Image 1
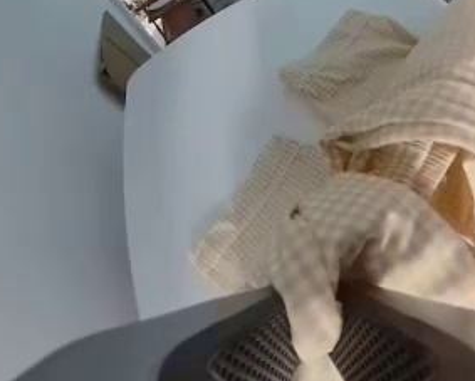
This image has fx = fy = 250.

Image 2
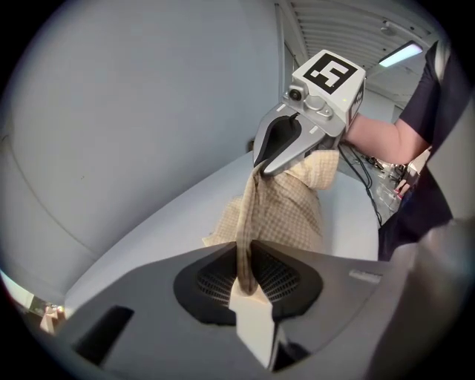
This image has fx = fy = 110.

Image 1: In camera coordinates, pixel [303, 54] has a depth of 12.9 inches.
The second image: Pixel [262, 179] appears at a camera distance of 6.2 inches.
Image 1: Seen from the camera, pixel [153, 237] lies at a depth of 14.2 inches.
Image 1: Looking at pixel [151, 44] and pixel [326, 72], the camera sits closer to pixel [326, 72].
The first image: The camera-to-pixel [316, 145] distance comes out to 10.8 inches.
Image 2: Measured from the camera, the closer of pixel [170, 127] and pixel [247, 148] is pixel [170, 127].
